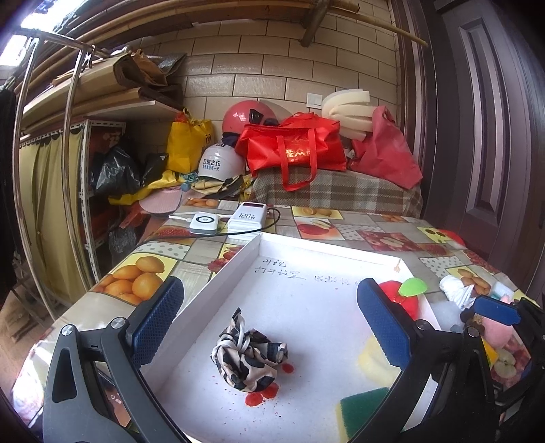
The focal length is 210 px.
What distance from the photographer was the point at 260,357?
14.0 centimetres

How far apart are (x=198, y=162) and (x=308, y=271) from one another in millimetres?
733

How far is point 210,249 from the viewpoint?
1.169 ft

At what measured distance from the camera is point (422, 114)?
2.332 feet

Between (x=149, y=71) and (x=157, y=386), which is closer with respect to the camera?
(x=157, y=386)

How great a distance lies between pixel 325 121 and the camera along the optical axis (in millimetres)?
735

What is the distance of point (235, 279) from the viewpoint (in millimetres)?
264

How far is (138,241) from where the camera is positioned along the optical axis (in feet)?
2.601

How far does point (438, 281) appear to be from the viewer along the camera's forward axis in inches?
11.63

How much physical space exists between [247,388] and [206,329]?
0.091 metres

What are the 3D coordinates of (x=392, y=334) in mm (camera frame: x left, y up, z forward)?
(-50, -45, 66)

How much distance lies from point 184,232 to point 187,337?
273mm

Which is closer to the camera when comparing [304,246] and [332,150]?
[304,246]

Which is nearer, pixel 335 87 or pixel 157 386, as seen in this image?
pixel 157 386

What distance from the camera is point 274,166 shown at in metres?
0.730

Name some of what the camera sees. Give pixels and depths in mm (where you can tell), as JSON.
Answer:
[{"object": "red plush apple", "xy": [401, 299]}, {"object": "green-and-yellow sponge", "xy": [364, 412]}, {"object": "black-and-white patterned cloth", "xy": [249, 358], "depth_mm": 128}, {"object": "white tray", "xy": [307, 273], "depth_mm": 312}]

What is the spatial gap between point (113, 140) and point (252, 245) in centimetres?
97.3

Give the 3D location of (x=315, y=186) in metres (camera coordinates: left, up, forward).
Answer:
(-0.172, 0.135, 0.764)
